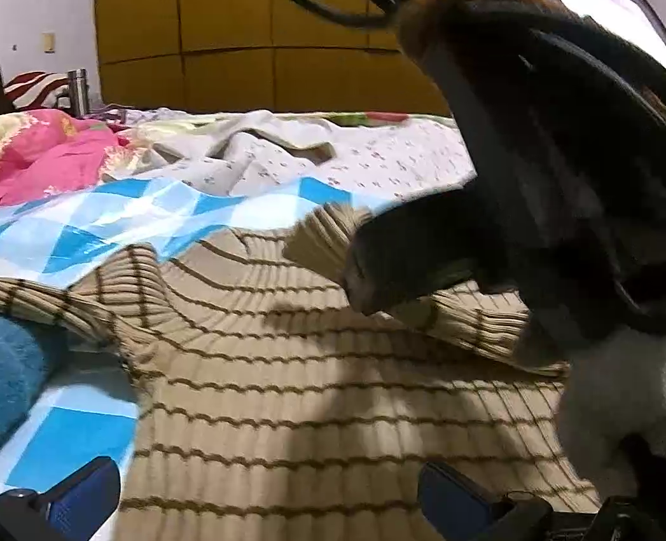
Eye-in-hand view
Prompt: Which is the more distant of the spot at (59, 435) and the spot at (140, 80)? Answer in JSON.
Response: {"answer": "spot at (140, 80)"}

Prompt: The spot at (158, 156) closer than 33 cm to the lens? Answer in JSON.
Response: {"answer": false}

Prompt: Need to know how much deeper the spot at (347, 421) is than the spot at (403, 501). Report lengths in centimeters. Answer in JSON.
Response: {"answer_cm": 4.4}

